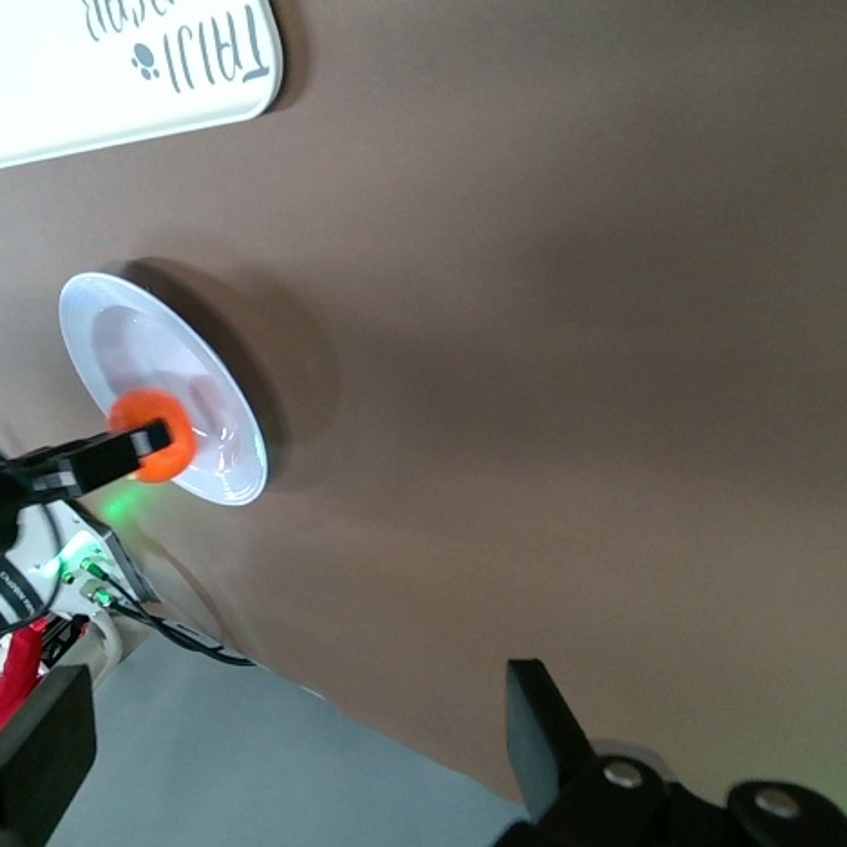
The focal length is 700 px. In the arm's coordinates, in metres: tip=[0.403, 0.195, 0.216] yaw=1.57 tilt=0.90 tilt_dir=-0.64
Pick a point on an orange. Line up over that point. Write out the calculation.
Orange: at (178, 456)
Going straight down, the gripper lands at: (635, 258)
Offset right in the image ~ -0.264 m
Offset up in the image ~ -0.247 m
Image right, in the arm's axes = (cos(yaw), sin(yaw)) = (cos(1.57), sin(1.57)) = (0.001, 1.000)
Image up, in the arm's axes = (-sin(yaw), cos(yaw)) = (-1.000, 0.001)
Move = offset right * image right + offset up * image up = -0.264 * (0.001, 1.000) + (-0.247) * (-1.000, 0.001) = (0.247, -0.264) m
New position = tip + move = (0.403, 0.195) + (0.247, -0.264) = (0.650, -0.069) m
Distance to move = sqrt(0.247**2 + (-0.264)**2) = 0.362 m
Lined up already (within 0.02 m)? 0.362 >= 0.02, so no
